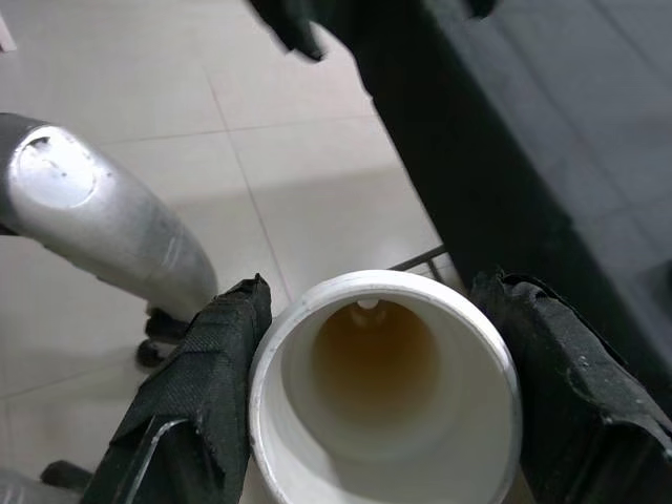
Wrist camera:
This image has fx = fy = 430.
**Question:** How far from the camera would you say the point at (69, 142) is (inches)? Reply in plain English.
**Answer:** Measured from the camera, the point at (69, 142) is 12.8 inches away.

**Question:** depth of the point at (547, 118)
Use inches. Reply in plain English.
**Answer:** The distance between the camera and the point at (547, 118) comes out to 13.9 inches.

**Question:** How far off is the point at (490, 113) from whoever took this picture (inches)? Reply in plain English.
**Answer:** The distance between the camera and the point at (490, 113) comes out to 13.5 inches.

**Question:** Please estimate how far the point at (422, 64) lies from the point at (69, 142). Use inches. Reply in plain English.
**Answer:** The straight-line distance between the point at (422, 64) and the point at (69, 142) is 12.0 inches.

**Question:** How much distance lies between the point at (112, 230) and the point at (630, 235), point to point (inches)? Reply in plain English.
**Answer:** The vector from the point at (112, 230) to the point at (630, 235) has a length of 16.2 inches.

**Question:** How much farther from the camera is the point at (422, 64) than the point at (630, 235) (inches)? Reply in plain English.
**Answer:** The depth gap between the point at (630, 235) and the farther point at (422, 64) is 3.2 inches.

